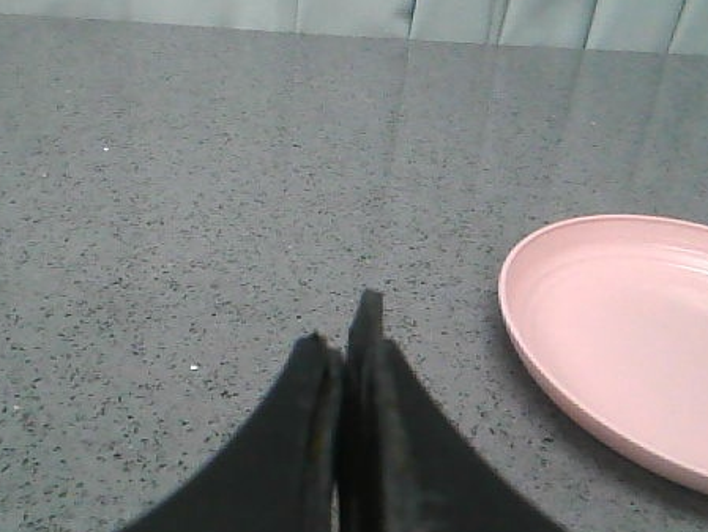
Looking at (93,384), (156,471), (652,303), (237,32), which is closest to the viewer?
(156,471)

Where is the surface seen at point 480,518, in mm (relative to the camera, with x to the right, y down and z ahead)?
(11, 23, 72)

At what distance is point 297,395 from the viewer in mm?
100

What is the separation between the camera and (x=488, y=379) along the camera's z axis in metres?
0.355

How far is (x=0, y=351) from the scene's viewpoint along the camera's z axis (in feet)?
1.122

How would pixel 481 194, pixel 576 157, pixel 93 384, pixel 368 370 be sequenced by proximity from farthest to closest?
pixel 576 157 → pixel 481 194 → pixel 93 384 → pixel 368 370

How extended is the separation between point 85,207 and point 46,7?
1.240 feet

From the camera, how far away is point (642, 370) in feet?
1.205

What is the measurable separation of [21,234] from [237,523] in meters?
0.390

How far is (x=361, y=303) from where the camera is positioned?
0.425ft

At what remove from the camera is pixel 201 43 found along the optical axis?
2.329 feet

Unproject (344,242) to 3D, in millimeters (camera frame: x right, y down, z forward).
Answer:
(-5, -14, 443)

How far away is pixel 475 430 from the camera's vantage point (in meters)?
0.328

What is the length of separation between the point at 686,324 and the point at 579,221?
0.077 meters

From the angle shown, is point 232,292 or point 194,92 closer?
point 232,292

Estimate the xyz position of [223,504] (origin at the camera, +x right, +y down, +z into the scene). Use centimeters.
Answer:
(-1.2, 2.2, 7.3)

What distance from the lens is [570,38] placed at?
814 mm

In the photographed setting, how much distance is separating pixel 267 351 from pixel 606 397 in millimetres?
153

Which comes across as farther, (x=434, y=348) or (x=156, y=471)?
(x=434, y=348)

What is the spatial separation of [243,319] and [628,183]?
31.0cm

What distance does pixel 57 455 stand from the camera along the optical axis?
0.299 m

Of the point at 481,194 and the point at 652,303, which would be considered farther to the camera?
the point at 481,194

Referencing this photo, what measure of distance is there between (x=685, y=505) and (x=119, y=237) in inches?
11.88
